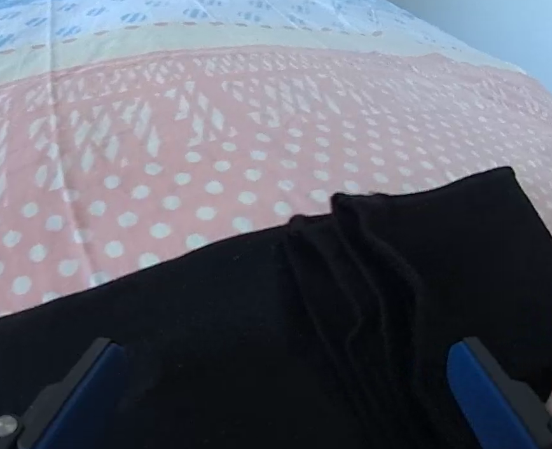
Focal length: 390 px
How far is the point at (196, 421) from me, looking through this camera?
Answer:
Approx. 0.124 metres
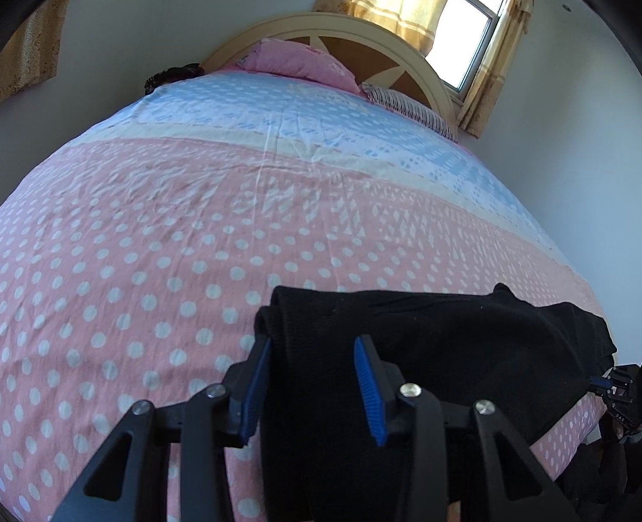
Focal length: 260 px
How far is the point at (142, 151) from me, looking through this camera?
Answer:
Approx. 0.231 metres
